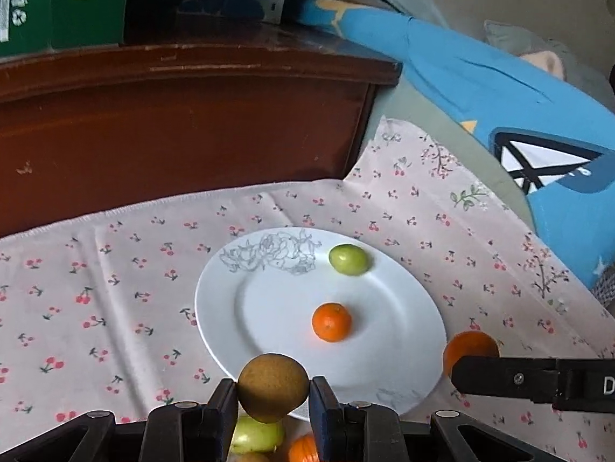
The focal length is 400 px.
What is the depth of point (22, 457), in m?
0.069
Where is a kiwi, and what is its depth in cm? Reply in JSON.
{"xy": [271, 384], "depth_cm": 14.9}
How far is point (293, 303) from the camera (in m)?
0.327
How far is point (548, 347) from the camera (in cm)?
33.1
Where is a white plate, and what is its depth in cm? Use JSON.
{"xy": [262, 286], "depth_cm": 33.4}
